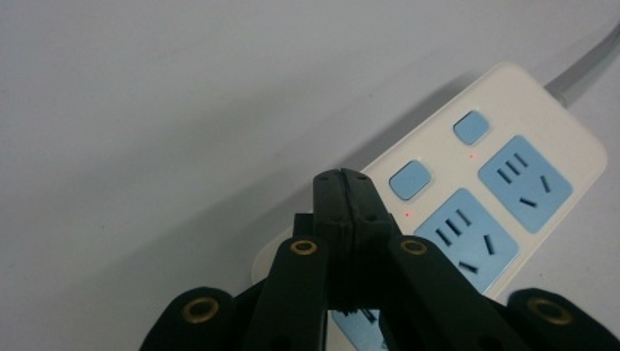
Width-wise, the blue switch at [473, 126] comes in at 1.1 cm.
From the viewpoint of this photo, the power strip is 14.0 cm away.
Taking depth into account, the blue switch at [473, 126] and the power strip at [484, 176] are 2.4 cm apart.
